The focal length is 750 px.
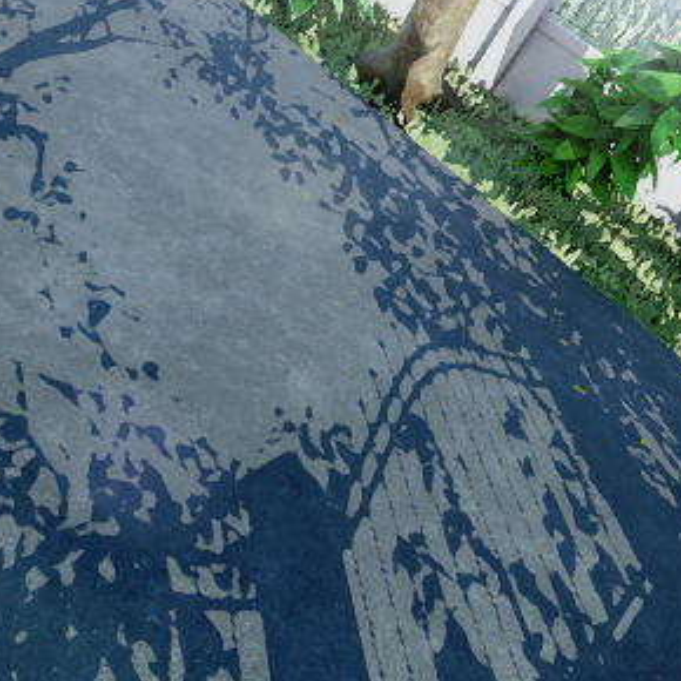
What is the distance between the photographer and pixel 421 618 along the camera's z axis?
13.0ft

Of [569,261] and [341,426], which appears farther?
[569,261]

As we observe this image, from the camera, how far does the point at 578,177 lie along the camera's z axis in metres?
7.55

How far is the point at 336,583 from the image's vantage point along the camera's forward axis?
151 inches

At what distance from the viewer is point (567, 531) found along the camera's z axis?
498 cm

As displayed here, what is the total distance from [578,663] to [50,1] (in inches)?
272

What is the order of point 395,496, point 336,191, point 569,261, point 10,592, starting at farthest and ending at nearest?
point 569,261 > point 336,191 > point 395,496 > point 10,592

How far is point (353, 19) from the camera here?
33.6ft

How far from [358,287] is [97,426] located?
8.57 ft

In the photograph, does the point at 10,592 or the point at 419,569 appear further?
the point at 419,569

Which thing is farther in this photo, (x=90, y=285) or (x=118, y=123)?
(x=118, y=123)

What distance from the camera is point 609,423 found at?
20.0ft

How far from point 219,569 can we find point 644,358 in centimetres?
493

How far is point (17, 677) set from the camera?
2.78 m

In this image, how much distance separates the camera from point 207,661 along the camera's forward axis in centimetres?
322

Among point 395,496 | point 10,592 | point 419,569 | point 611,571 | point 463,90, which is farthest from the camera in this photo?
point 463,90

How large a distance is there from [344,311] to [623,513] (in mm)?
2274

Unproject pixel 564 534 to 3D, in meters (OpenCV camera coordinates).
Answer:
(1.32, 1.17, 4.95)

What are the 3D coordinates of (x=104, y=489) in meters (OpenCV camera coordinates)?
(-1.15, 0.71, 3.52)

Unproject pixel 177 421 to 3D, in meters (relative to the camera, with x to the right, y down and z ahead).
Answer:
(-0.91, 0.44, 4.03)

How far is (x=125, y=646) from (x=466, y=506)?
2303 millimetres

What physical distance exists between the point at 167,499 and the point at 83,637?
812 mm

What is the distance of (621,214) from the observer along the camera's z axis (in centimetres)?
938
